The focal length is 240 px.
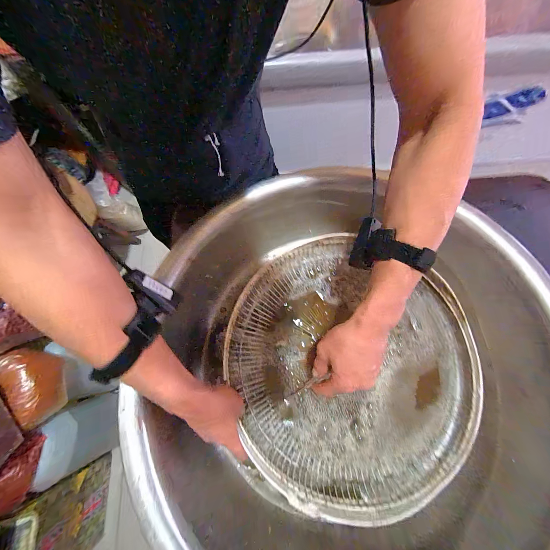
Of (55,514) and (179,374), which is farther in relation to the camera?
(55,514)

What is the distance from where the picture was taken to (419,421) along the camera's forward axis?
432mm

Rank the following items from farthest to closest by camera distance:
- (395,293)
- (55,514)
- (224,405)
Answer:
1. (55,514)
2. (224,405)
3. (395,293)

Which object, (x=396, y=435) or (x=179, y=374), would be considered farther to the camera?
(x=396, y=435)

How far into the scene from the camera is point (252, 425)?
1.375 ft

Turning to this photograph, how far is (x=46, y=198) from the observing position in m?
0.20

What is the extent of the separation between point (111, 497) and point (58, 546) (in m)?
0.22

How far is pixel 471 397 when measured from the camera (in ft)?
1.38

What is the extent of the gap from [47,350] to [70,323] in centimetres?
79.8

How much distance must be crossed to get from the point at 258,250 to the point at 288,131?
0.776 ft

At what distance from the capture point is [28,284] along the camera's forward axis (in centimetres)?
19.3

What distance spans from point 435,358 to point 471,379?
2.34 inches

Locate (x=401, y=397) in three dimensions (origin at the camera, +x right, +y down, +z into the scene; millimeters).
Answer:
(233, 225, 445)

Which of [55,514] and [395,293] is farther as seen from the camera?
[55,514]

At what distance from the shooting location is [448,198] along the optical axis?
24.8 centimetres

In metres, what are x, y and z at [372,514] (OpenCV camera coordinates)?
(0.144, 0.354, 0.357)

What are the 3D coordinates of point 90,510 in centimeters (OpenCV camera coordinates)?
(-69.0, 88.0, 90.2)

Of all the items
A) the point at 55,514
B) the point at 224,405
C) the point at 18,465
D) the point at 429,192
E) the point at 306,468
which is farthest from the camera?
the point at 55,514

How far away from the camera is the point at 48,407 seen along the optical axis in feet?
2.38

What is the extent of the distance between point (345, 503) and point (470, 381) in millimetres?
296

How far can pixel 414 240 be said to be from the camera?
26.5cm

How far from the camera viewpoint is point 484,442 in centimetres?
41.4

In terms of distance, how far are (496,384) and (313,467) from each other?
1.122 ft
